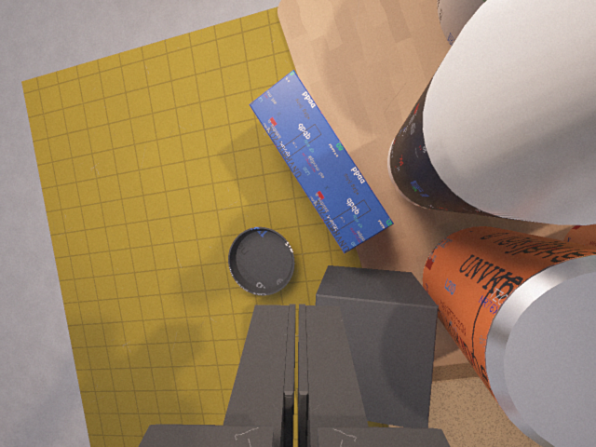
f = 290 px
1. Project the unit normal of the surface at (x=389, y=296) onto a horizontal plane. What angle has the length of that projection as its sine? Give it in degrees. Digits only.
90
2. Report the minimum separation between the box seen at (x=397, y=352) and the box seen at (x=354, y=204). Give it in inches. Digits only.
0.7
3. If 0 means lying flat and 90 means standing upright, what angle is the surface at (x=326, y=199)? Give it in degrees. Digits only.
0
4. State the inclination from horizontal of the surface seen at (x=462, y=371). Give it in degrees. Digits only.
90
